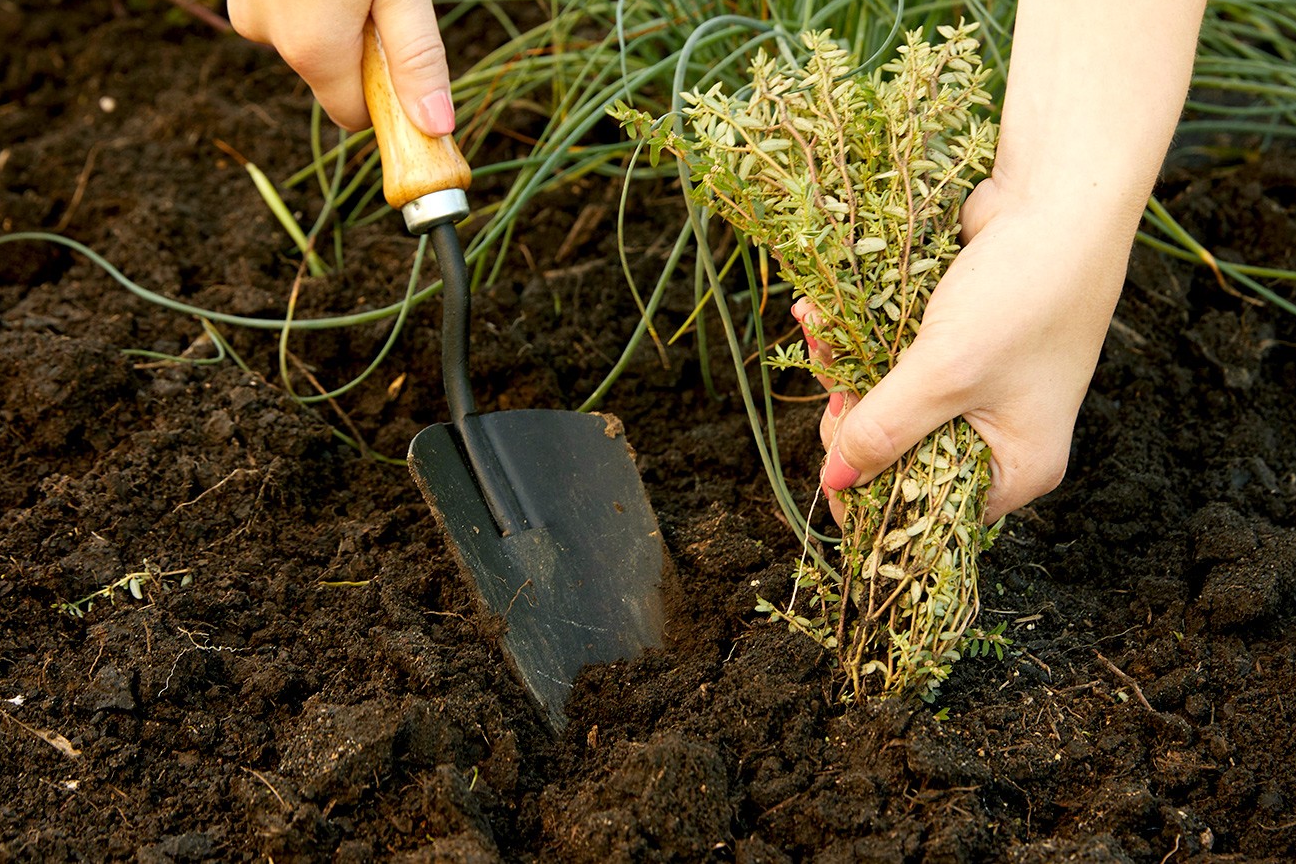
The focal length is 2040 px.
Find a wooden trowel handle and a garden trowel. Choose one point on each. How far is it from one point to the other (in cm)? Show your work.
Wooden trowel handle: pixel (405, 138), depth ≈ 68.1 cm
Garden trowel: pixel (523, 462), depth ≈ 69.3 cm
Gap in the image plane ≈ 11.6 cm
Depth gap = 69.3 − 68.1 = 1.2 cm
Total distance = √(gap in the image plane² + depth gap²) = √(11.6² + 1.2²) = 11.7 cm
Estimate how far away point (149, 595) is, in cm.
65.8
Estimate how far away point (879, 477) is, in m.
0.630
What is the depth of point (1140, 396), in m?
0.757
